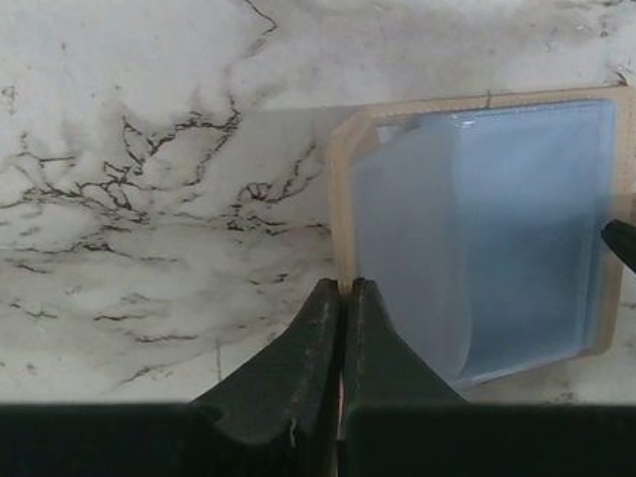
[INFO] lens-to-card holder at pixel (483, 228) distance (inches): 7.9
[INFO] lens-to-point at (380, 306) distance (inches): 4.8
[INFO] lens-to-point at (455, 278) distance (inches): 8.0
[INFO] lens-to-point at (432, 179) distance (inches): 7.5
[INFO] lens-to-point at (559, 65) distance (inches): 7.7
